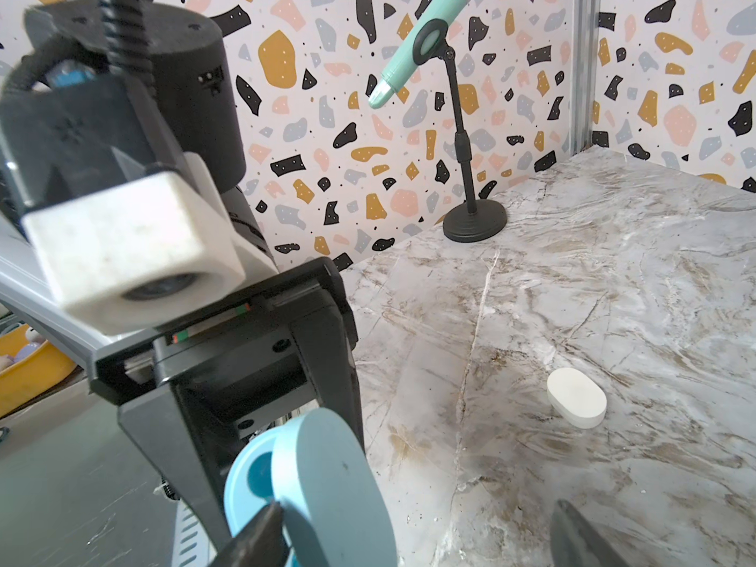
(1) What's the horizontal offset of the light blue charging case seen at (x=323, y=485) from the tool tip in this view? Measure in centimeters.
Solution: It comes to 2.7 cm left.
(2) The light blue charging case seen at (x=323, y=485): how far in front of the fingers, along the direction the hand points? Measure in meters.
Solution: 0.008 m forward.
